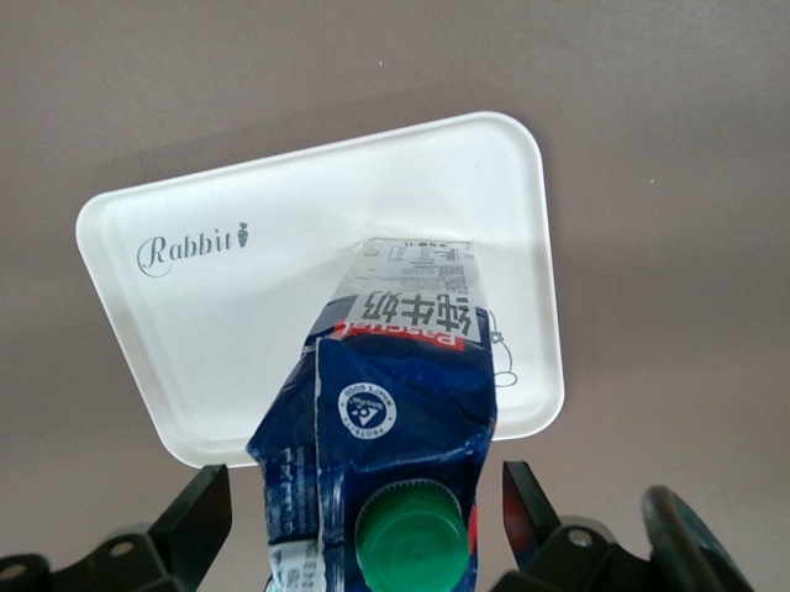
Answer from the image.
Q: you need to point at the tray at (248,321) - up or down in your camera picture?
A: up
Q: What's the spacing between the jaw tips and the carton at (384,421)? (Unit: mm) A rough figure will do. Leave out the unit.
A: 40
Q: How much further along its pointing direction must the tool tip go to reach the level of the tray at (248,321)? (Unit: mm) A rough figure will do. Leave out the unit.
A: 172
Q: Should the hand be moved left or right to match up with the tray at (248,321)?
A: left
